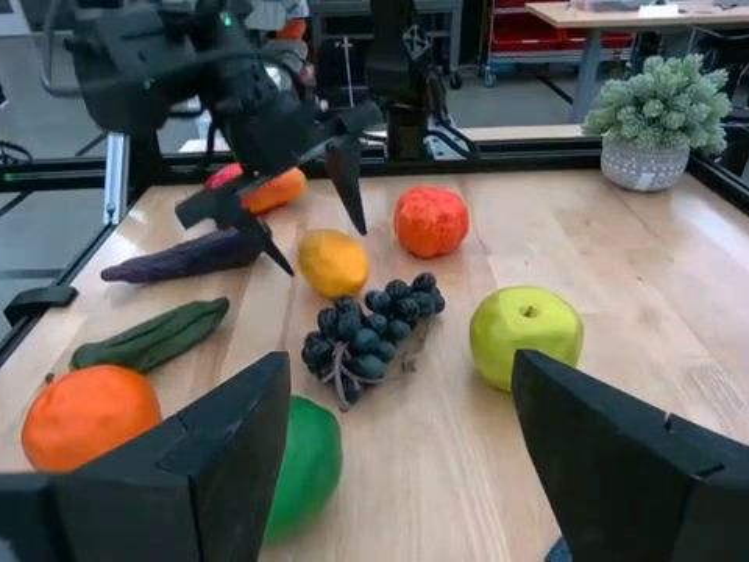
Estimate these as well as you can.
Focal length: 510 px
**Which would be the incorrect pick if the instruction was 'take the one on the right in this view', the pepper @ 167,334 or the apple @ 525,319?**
The pepper.

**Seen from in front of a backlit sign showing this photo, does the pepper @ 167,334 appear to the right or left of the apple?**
Left.

